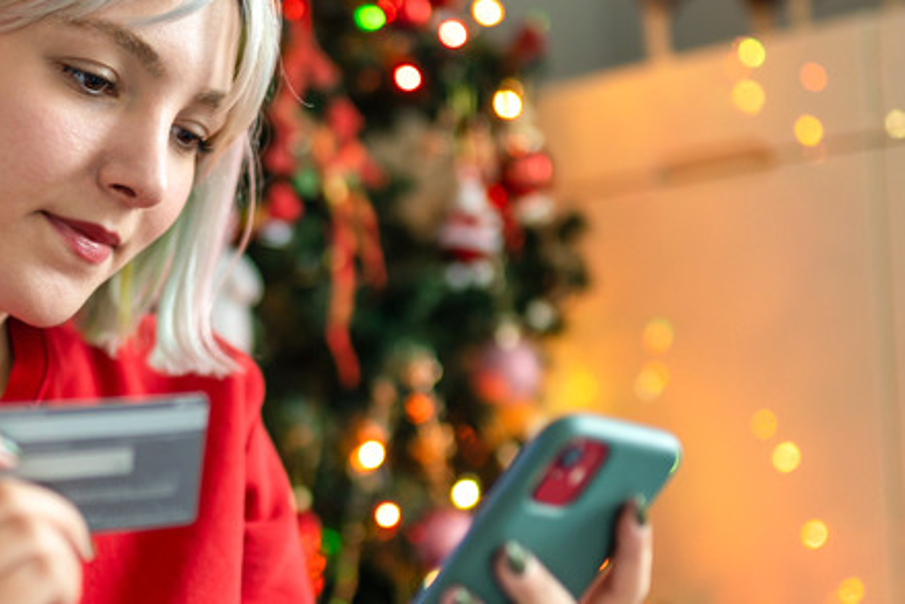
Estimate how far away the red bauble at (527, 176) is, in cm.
222.5
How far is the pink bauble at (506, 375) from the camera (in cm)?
215.4
